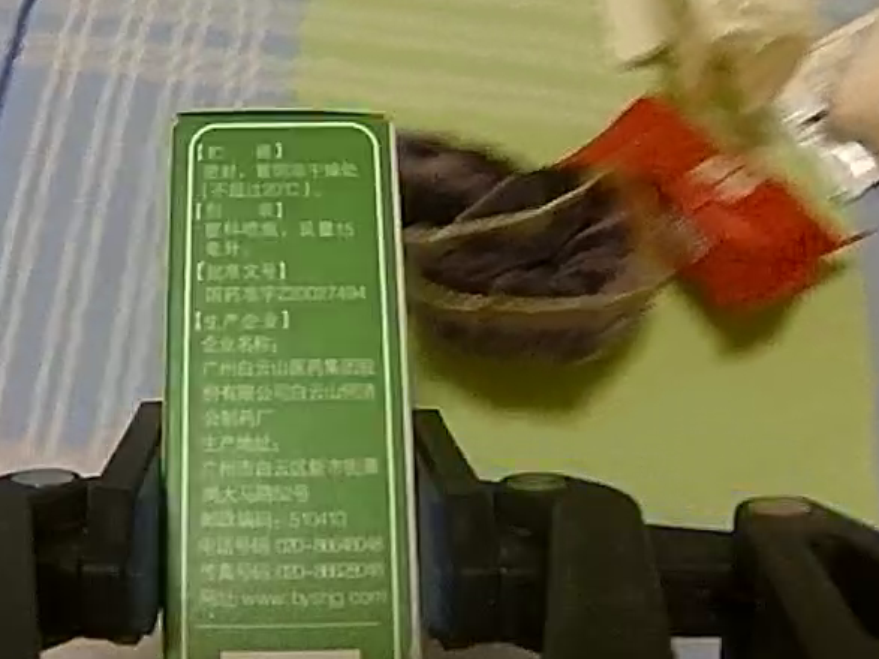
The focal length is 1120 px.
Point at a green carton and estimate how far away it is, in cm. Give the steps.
Pixel: (291, 397)
Opposite edges: (164, 426), (413, 422)
Apparent size = √((413 − 164)² + (426 − 422)²) = 249 px
Physical size ≈ 2.9 cm
Depth = focal length × physical size / apparent size = 1120 × 2.9 / 249 = 13.0 cm
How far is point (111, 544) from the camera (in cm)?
10.6
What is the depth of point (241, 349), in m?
0.133
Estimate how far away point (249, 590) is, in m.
0.120
